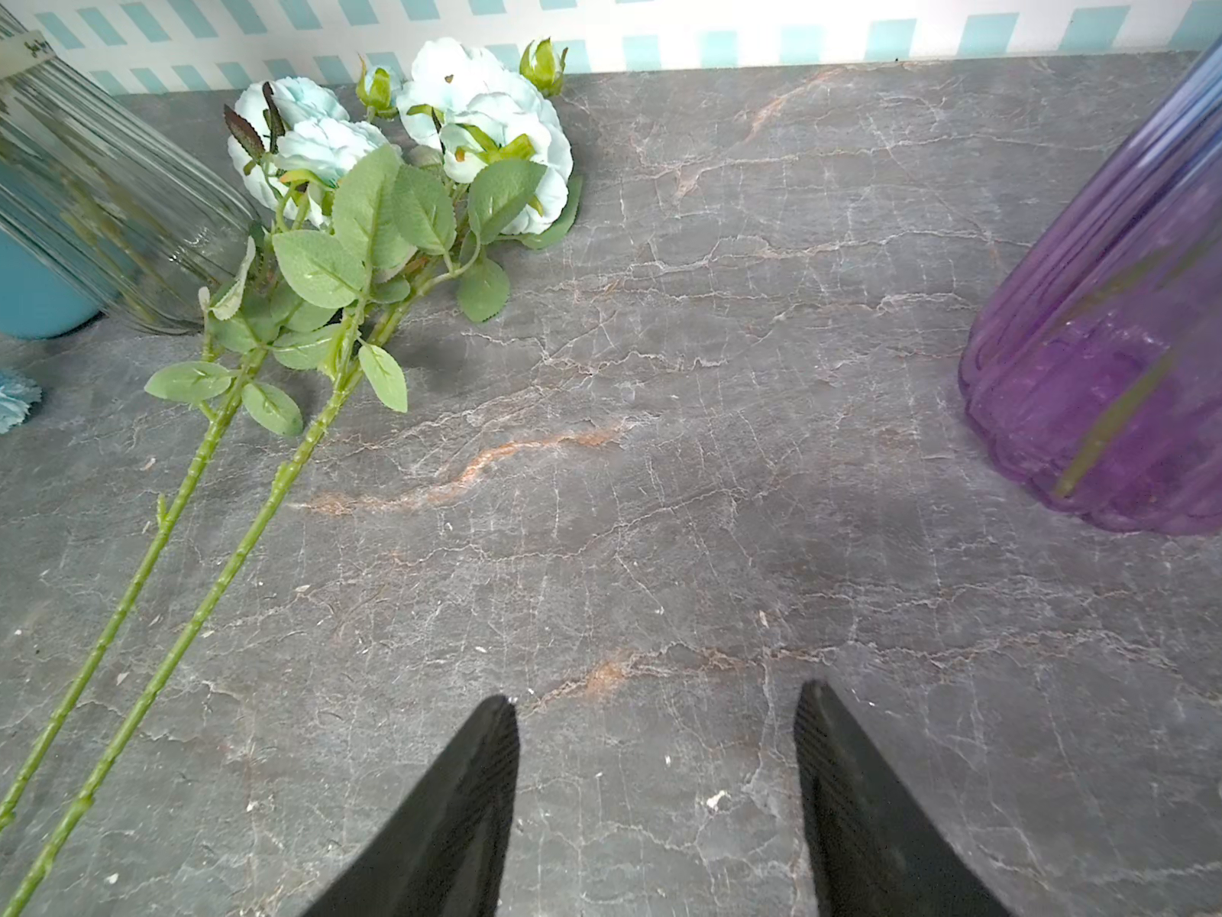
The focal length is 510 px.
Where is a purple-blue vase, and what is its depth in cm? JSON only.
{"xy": [1175, 367], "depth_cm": 15.0}
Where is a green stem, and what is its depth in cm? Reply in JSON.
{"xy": [167, 520], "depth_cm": 26.5}
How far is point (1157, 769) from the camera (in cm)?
16.5
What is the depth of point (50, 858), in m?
0.21
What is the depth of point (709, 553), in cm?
21.9
